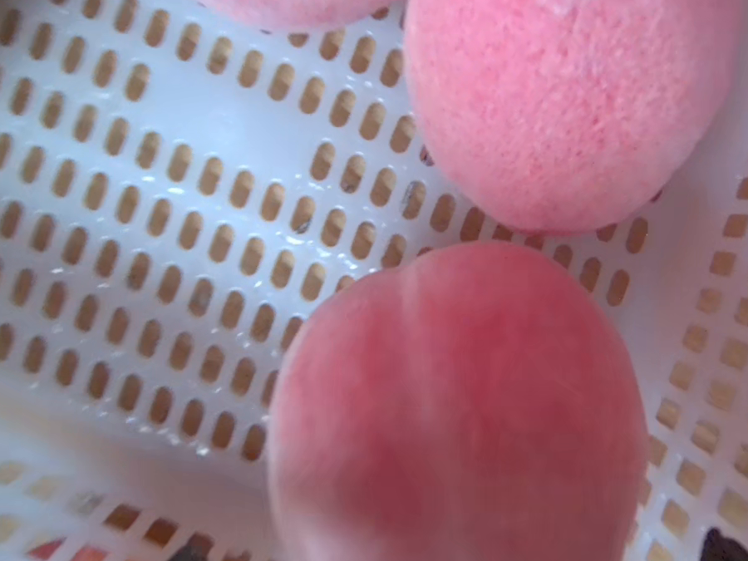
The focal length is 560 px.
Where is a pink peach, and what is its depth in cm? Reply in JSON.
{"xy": [455, 442], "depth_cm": 9.6}
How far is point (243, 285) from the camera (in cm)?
16.5
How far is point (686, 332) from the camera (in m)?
0.158
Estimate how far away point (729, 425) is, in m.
0.136
